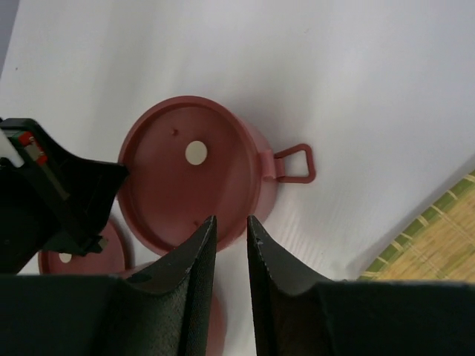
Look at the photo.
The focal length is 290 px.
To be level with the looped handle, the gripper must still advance 0.129 metres.
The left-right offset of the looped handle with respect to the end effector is 0.070 metres right.
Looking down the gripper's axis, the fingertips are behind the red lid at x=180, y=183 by 0.088 metres.
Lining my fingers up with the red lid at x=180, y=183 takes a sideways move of 0.047 metres left.
